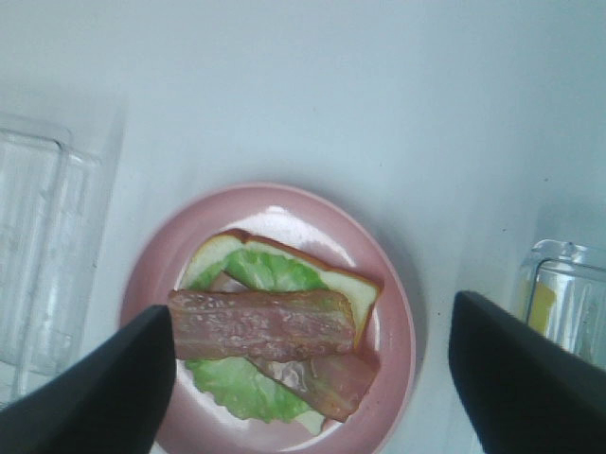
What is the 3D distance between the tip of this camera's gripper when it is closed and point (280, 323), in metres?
0.198

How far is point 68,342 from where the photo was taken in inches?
14.67

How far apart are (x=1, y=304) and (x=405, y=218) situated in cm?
32.7

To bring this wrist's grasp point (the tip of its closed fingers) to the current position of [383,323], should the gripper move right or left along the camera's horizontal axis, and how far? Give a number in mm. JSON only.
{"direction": "right", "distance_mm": 56}

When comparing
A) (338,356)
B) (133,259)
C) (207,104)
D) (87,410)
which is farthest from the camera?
(207,104)

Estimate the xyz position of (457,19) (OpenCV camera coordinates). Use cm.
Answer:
(11.0, -13.5, 33.8)

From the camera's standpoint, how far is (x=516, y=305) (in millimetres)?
321

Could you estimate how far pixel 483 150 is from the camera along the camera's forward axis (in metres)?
0.330

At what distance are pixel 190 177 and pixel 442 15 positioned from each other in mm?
219

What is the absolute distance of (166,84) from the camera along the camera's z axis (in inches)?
14.62

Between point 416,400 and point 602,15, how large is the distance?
292 mm

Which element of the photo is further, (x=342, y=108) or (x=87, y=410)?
(x=342, y=108)

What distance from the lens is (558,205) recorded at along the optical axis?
320 millimetres

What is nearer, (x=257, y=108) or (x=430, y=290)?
(x=430, y=290)

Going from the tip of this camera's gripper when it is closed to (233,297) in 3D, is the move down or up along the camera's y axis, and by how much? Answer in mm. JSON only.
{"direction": "down", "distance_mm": 28}

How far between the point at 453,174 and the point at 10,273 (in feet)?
1.155

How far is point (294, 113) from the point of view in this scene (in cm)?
35.3

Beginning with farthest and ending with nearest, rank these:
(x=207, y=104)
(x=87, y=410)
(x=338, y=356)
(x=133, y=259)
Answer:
(x=207, y=104) > (x=133, y=259) > (x=338, y=356) > (x=87, y=410)

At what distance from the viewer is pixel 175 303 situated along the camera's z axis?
1.058 feet

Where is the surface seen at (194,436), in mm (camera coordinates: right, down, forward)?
(-76, 160, 336)

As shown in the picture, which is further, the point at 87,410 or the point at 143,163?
the point at 143,163

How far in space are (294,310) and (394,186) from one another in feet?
0.369

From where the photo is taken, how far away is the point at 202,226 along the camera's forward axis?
0.349 metres

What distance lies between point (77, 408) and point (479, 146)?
0.310 metres

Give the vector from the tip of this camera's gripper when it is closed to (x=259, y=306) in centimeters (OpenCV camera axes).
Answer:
(-2.9, 3.4, 19.5)

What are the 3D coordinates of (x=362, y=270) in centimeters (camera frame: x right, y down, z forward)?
(4.2, 4.3, 33.2)

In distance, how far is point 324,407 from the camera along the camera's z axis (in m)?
0.307
